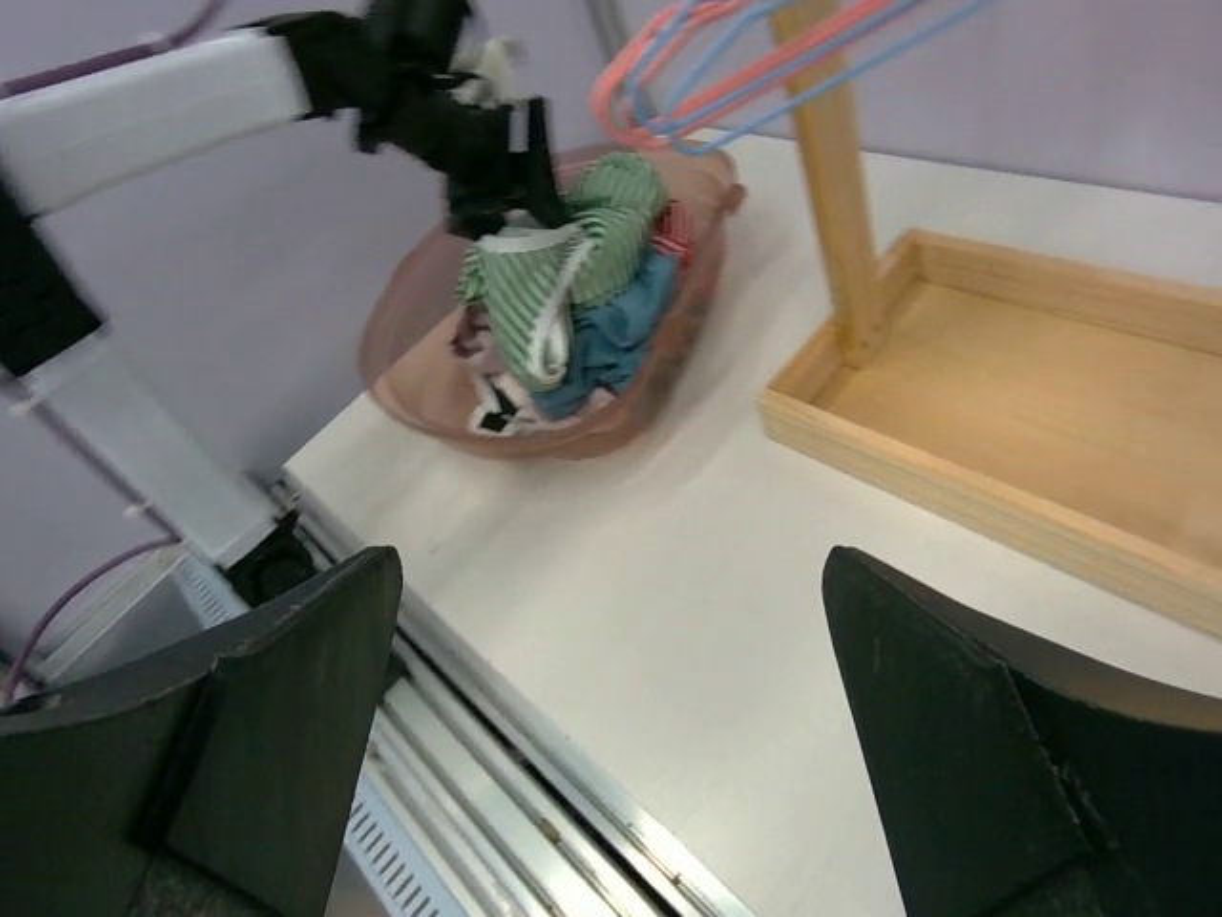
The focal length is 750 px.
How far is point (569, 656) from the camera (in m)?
0.592
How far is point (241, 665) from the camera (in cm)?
8.8
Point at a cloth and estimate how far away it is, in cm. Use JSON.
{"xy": [613, 335], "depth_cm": 65.3}
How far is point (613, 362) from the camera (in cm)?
66.1
